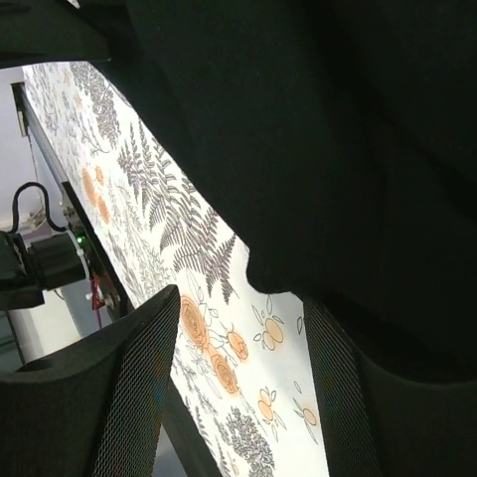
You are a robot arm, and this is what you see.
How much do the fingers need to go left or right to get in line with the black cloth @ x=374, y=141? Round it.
0.04 metres right.
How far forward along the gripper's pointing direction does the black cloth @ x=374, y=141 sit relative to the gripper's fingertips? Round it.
0.01 metres.
